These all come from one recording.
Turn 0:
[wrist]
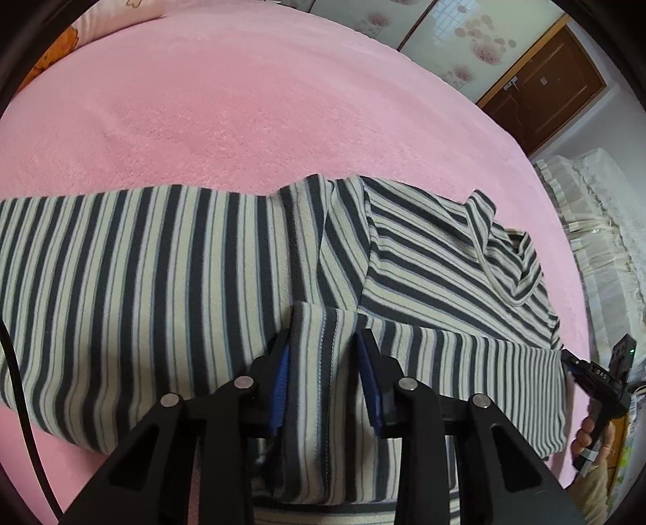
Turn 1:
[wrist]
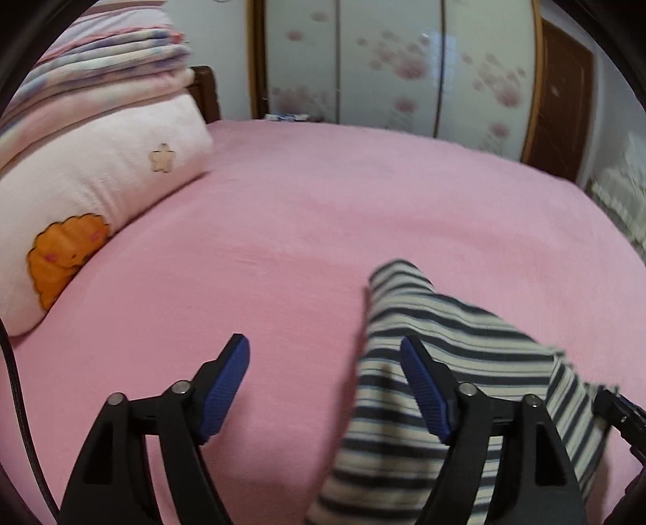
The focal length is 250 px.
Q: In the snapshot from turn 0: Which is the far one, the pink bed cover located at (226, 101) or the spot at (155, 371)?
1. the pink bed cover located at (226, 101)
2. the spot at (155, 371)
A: 1. the pink bed cover located at (226, 101)
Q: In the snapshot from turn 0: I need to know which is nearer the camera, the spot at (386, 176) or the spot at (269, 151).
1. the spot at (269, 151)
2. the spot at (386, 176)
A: 1. the spot at (269, 151)
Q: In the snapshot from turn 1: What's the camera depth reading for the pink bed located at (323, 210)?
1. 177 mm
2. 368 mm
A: 2. 368 mm
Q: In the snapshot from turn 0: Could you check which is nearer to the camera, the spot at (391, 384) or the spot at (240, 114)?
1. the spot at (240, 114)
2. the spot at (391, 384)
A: 2. the spot at (391, 384)
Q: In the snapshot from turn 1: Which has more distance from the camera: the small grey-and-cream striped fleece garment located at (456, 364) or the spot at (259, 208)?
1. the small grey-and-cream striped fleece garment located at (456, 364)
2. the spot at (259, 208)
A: 2. the spot at (259, 208)
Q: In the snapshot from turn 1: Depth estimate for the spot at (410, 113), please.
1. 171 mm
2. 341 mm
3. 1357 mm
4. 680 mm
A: 3. 1357 mm
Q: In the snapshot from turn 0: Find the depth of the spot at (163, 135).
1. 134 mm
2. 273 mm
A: 1. 134 mm
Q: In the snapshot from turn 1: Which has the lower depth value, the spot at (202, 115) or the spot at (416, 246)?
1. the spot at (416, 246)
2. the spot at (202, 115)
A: 1. the spot at (416, 246)
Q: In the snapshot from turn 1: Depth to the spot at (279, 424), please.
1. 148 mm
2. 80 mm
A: 1. 148 mm
